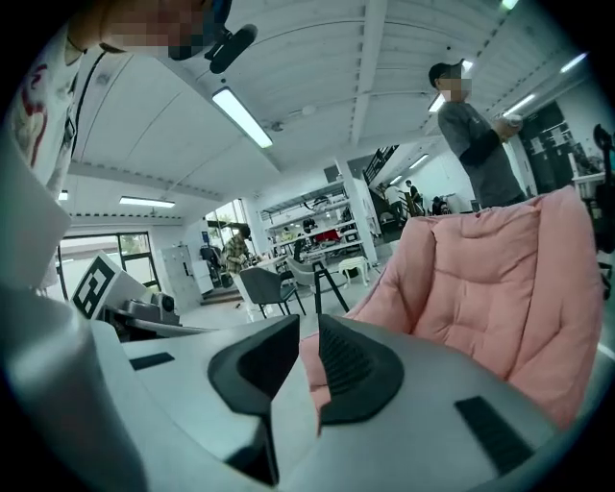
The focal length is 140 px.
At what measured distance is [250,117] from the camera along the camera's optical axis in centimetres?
136.7

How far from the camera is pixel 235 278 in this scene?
2.215 meters

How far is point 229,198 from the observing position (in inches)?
143.26

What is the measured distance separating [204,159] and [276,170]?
5.319 feet

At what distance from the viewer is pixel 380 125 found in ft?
8.050

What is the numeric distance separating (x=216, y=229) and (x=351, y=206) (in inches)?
162.22

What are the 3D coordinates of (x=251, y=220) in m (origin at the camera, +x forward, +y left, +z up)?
(3.746, 1.551, 0.673)

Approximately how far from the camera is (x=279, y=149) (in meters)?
2.676

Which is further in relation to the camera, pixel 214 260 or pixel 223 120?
pixel 214 260

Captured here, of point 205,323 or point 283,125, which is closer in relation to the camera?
point 283,125

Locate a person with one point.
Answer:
[470,144]

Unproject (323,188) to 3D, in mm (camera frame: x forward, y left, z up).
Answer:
(2917, -302, 1184)

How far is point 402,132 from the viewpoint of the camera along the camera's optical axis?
8.902ft

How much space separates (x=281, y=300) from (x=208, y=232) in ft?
14.032

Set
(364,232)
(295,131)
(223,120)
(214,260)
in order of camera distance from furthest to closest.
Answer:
(214,260) → (364,232) → (295,131) → (223,120)

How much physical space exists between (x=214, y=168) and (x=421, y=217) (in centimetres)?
338.6

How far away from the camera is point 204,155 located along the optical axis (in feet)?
6.522

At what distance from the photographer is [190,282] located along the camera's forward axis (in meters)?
3.653

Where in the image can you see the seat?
[499, 280]
